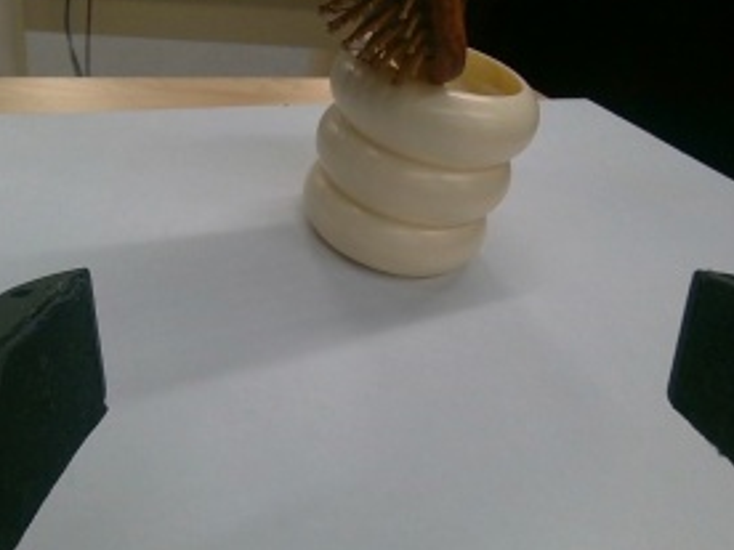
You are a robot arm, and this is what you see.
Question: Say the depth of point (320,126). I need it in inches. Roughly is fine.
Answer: about 12 inches

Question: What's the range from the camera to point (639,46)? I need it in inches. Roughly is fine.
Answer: about 43 inches

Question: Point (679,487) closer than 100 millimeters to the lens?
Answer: nope

